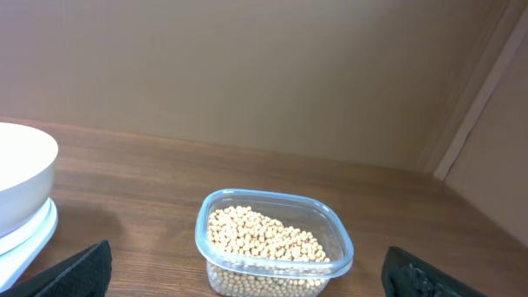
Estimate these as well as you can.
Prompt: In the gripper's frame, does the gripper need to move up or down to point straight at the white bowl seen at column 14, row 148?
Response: Down

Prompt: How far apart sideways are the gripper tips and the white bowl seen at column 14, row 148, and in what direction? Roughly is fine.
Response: Left by 27 cm

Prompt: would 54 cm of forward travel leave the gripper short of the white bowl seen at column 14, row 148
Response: No

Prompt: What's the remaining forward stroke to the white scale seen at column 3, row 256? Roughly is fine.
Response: 12 cm

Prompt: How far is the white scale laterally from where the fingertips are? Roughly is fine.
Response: Left by 23 cm

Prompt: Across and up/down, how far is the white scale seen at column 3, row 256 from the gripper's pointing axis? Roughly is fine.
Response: Left by 23 cm and down by 12 cm

